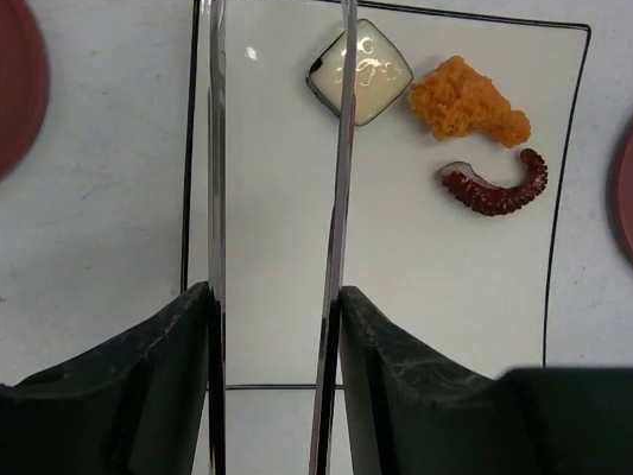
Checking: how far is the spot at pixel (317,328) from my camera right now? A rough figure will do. Somewhere near 27 cm.
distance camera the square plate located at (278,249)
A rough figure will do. Looks like 26 cm.
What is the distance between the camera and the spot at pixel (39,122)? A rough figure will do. It's about 24 cm away.
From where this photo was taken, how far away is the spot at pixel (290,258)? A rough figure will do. Estimated at 26 cm.
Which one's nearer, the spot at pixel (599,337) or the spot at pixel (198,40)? Looks like the spot at pixel (198,40).
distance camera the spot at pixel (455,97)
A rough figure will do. 23 cm.
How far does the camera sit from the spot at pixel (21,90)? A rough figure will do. I'd say 24 cm.
